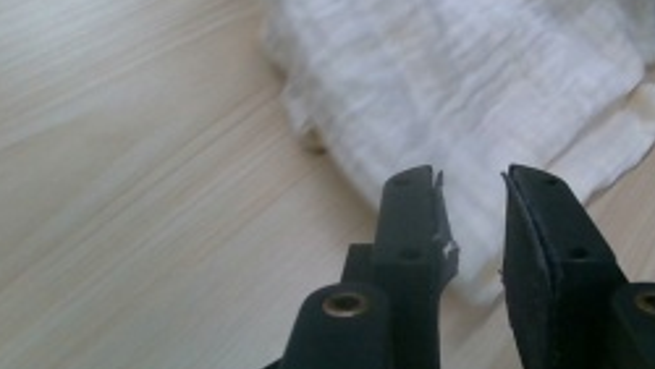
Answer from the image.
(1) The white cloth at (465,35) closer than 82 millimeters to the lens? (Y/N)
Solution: N
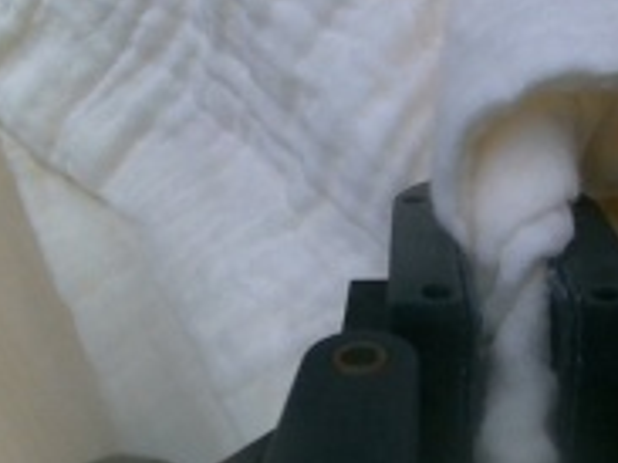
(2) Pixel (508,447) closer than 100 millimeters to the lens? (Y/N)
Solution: Y
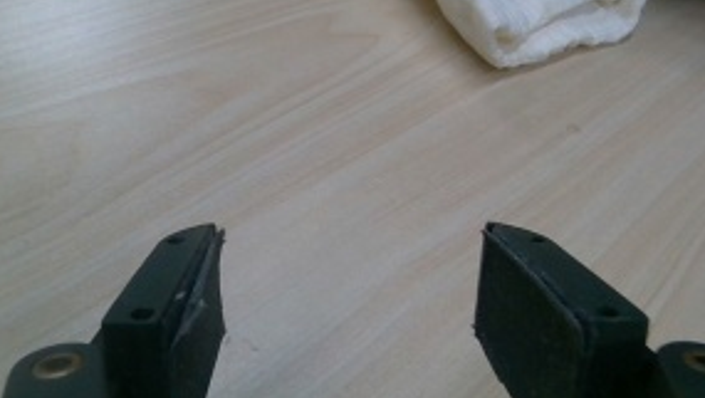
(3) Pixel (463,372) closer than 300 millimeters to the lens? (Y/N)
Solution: Y
